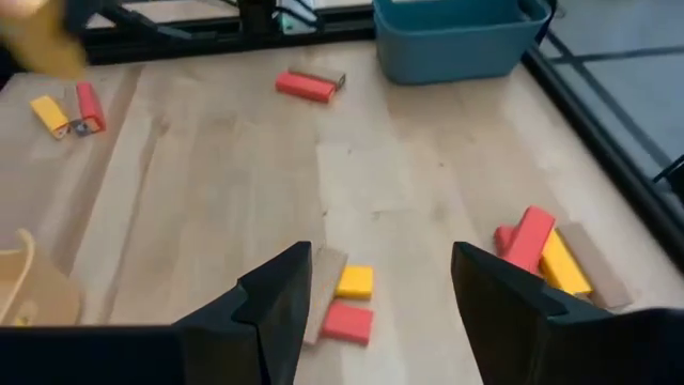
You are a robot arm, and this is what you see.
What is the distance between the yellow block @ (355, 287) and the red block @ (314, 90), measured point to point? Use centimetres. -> 26.0 centimetres
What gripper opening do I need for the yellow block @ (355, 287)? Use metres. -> 0.026 metres
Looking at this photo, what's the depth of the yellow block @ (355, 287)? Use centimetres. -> 28.2 centimetres
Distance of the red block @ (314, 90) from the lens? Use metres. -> 0.434 metres
